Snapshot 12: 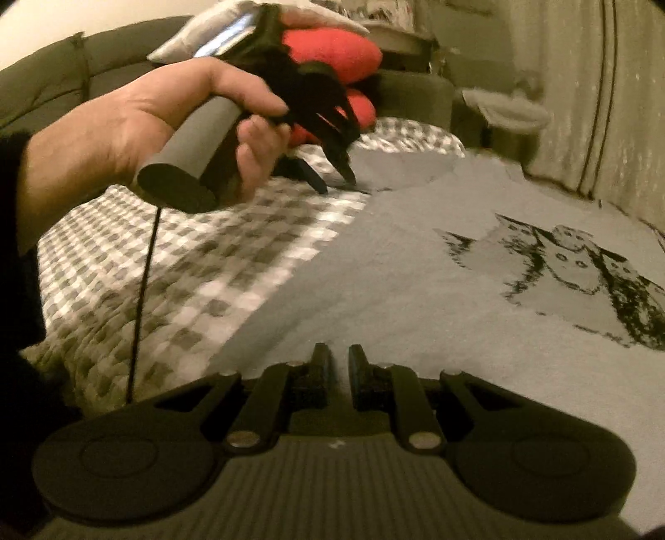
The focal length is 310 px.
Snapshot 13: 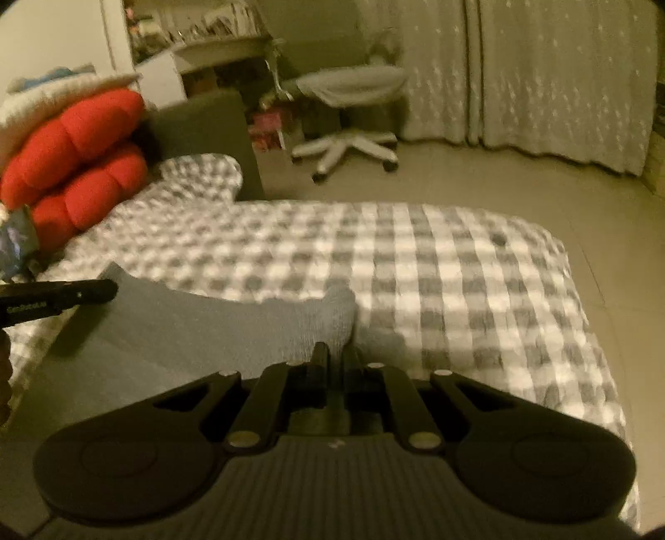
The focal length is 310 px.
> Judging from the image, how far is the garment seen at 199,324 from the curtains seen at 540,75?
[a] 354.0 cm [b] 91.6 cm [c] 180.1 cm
c
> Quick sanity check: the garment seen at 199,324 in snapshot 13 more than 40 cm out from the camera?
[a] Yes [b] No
b
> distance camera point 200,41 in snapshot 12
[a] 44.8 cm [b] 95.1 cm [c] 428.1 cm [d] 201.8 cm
a
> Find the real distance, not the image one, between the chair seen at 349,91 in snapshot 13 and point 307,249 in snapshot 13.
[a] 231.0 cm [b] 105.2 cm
b
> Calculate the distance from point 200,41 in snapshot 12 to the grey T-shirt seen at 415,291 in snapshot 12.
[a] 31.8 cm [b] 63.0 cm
b
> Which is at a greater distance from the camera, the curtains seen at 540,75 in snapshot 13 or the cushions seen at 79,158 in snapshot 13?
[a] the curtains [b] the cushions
a
